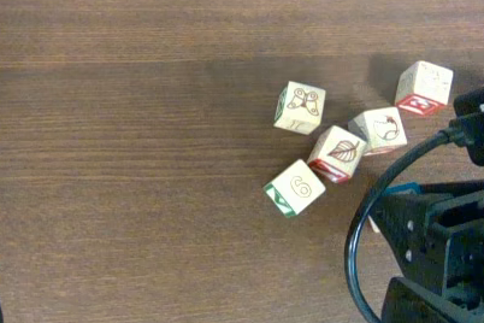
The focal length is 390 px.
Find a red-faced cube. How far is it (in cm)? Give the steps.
Location: (425, 78)
Edges: (416, 113), (431, 64)
Size in the image = sqrt((431 - 416)**2 + (113 - 64)**2) = 51 px
Actual size ~ 4.1 cm
Depth = focal length * actual size / size in the image = 390 * 4.1 / 51 = 31.4 cm
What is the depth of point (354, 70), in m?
0.349
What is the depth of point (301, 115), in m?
0.304
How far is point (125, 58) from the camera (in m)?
0.342
